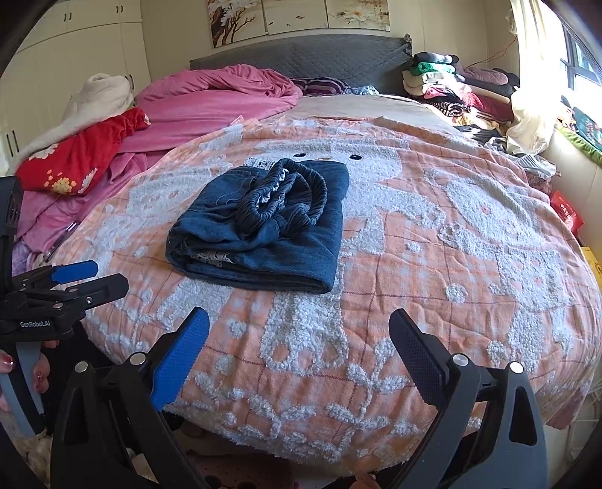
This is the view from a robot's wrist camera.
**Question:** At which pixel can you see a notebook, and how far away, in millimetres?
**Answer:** The camera can't see the notebook from here.

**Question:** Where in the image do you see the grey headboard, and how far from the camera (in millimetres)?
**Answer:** (301,56), 1543 millimeters

